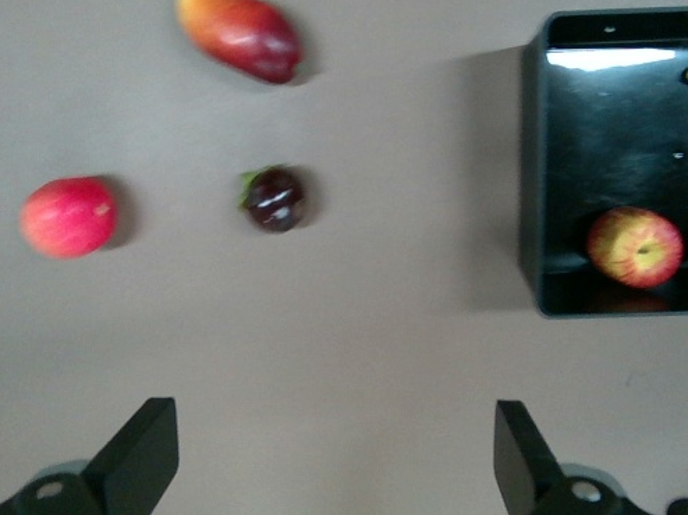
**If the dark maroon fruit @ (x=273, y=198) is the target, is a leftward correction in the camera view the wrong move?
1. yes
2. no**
2.

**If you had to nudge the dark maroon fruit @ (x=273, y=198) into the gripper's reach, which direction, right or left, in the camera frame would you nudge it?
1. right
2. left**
1.

